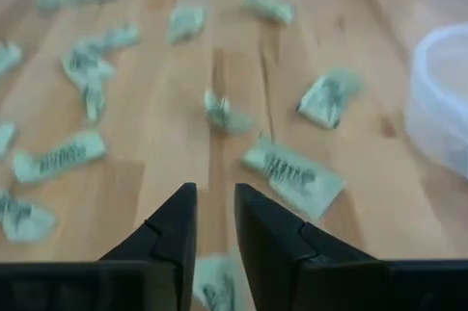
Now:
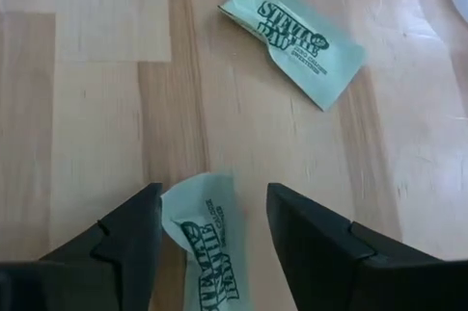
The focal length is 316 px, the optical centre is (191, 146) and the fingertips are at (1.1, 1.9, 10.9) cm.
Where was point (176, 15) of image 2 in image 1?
[213, 164]
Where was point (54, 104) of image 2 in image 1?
[137, 211]
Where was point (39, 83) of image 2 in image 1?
[130, 200]
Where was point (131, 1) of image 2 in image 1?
[188, 155]
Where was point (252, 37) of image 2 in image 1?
[260, 175]
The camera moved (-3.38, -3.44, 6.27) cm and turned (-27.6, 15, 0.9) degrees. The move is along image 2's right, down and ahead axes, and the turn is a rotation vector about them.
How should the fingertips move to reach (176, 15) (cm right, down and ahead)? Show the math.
Same point in image 1: (213, 164)
Lens distortion: small
Corrected for the turn = (213, 164) rotated by (27.6, -15, -0.9) degrees = (125, 1)
Parallax in x = 125 − 176 = -51 px
Pixels from centre = 125 − 191 = -66 px
Depth = (focal length × move right − pixels from centre × move ahead) ÷ parallax = (316 × (-3.38) − (-66) × 6.27) ÷ (-51) = (-1068.08 − (-413.82)) ÷ (-51) = -654.26 ÷ (-51) = 12.8 cm
Right of the camera = (x − centre x) × depth ÷ focal length = (176 − 191) × 12.8 ÷ 316 = -0.6 cm
Down from the camera = (y − centre y) × depth ÷ focal length = (15 − 146) × 12.8 ÷ 316 = -5.3 cm
From the fingertips = (right, down, depth) − fingertips = (-0.6, -5.3, 12.8) − (1.1, 1.9, 10.9) = (-1.7, -7.2, 1.9) cm
Is that point where the fingertips would close? no
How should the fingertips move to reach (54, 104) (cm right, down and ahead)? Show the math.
Same point in image 1: (137, 211)
Lens distortion: small
Corrected for the turn = (137, 211) rotated by (27.6, -15, -0.9) degrees = (42, 55)
Parallax in y = 55 − 104 = -49 px
Pixels from centre = 55 − 146 = -91 px
Depth = (focal length × move down − pixels from centre × move ahead) ÷ parallax = (316 × (-3.44) − (-91) × 6.27) ÷ (-49) = (-1087.04 − (-570.57)) ÷ (-49) = -516.47 ÷ (-49) = 10.5 cm
Right of the camera = (x − centre x) × depth ÷ focal length = (54 − 191) × 10.5 ÷ 316 = -4.6 cm
Down from the camera = (y − centre y) × depth ÷ focal length = (104 − 146) × 10.5 ÷ 316 = -1.4 cm
From the fingertips = (right, down, depth) − fingertips = (-4.6, -1.4, 10.5) − (1.1, 1.9, 10.9) = (-5.7, -3.3, -0.4) cm
Is that point where the fingertips would close? no
